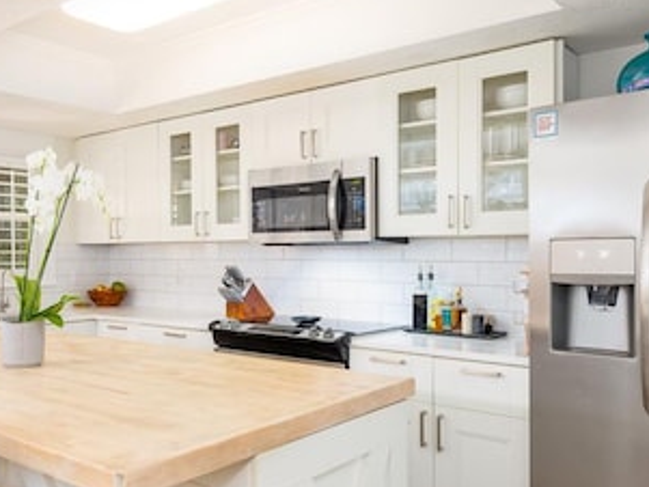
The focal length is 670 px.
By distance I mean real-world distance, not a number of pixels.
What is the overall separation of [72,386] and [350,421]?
66 centimetres

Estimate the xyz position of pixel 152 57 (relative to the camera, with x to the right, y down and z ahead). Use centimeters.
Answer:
(-101, -109, 384)

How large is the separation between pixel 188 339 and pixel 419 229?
4.59ft

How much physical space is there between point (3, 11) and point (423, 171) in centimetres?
194

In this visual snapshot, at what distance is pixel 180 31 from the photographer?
353cm

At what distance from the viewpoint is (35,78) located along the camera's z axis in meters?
3.53

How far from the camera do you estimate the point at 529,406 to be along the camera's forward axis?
2.57m

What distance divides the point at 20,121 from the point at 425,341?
2.84m

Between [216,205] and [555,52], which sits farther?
[216,205]

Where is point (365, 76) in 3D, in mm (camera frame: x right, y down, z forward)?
(179, -808, 3371)

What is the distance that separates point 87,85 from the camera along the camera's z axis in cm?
382

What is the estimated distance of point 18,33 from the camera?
11.2 ft

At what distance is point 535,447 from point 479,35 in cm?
159

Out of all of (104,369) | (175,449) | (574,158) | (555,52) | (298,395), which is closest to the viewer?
(175,449)

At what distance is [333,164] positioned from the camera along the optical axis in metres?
3.43

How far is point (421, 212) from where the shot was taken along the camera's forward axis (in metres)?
3.26

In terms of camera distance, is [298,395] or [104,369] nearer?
[298,395]

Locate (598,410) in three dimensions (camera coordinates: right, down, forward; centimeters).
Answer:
(88, 55, 238)

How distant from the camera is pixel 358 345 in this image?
2.99 m

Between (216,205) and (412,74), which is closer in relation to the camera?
(412,74)

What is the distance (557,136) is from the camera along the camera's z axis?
97.7 inches

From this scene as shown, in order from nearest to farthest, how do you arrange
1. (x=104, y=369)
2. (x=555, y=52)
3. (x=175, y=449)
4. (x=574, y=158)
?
(x=175, y=449), (x=104, y=369), (x=574, y=158), (x=555, y=52)

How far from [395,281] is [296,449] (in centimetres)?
238
